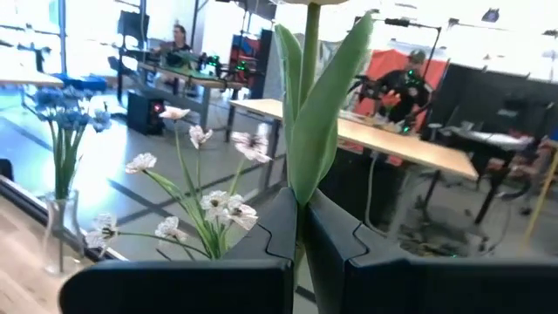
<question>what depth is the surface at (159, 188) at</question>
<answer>2.419 m</answer>
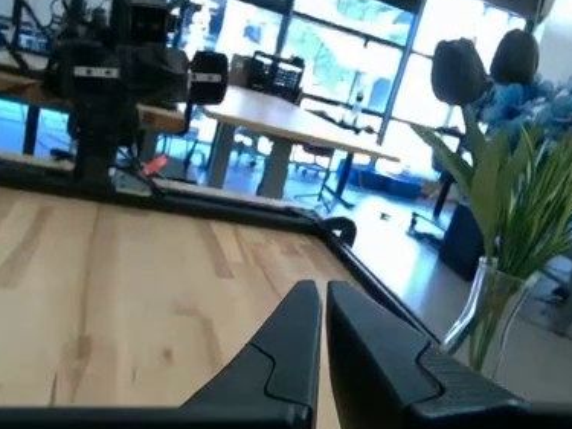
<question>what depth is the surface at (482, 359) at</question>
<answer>0.413 m</answer>
